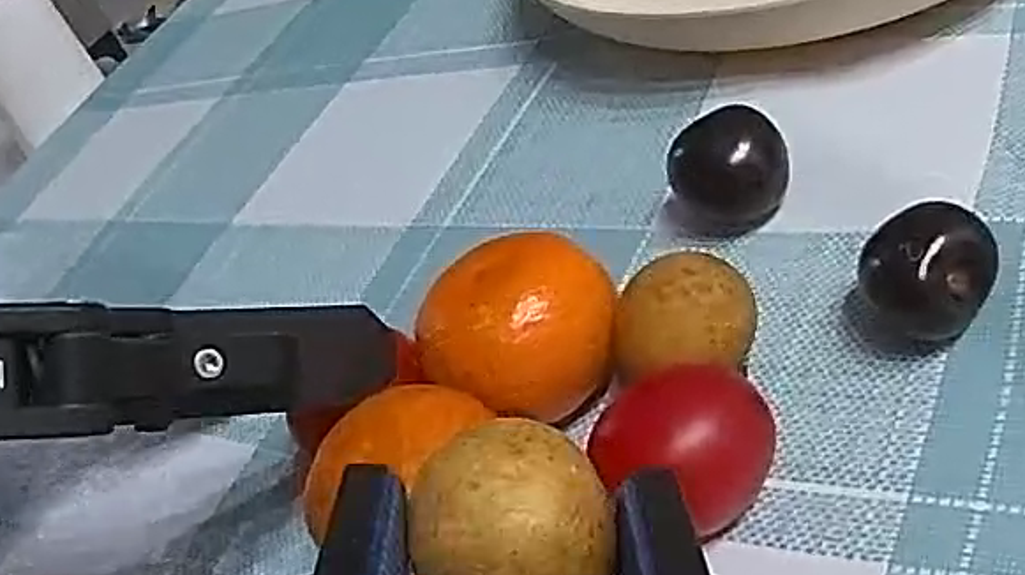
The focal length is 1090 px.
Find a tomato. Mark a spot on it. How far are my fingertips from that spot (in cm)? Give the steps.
Where the fingertips would meet: at (515, 545), depth ≈ 12.9 cm
Tomato: at (695, 422), depth ≈ 16.9 cm
Forward = object depth − fingertip depth = 16.9 − 12.9 = 4.0 cm
Right of the fingertips ≈ 2.9 cm
Down from the fingertips ≈ -0.9 cm
Total distance = √(forward² + right² + down²) = √(4.0² + 2.9² + (-0.9)²) = 5.0 cm
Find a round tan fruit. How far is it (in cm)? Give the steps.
Position in the image: (685, 309)
Opposite edges: (615, 320), (755, 305)
Span in pixels = √((755 − 615)² + (320 − 305)²) = 141 px
Physical span ≈ 2.6 cm
Depth = focal length × physical span / span in pixels = 1090 × 2.6 / 141 = 20.1 cm
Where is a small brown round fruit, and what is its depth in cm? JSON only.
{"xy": [508, 517], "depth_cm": 11.5}
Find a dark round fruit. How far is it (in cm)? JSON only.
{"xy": [930, 261], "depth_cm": 17.9}
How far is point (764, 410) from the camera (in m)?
0.174
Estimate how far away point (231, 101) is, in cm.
42.1
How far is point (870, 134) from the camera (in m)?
0.240
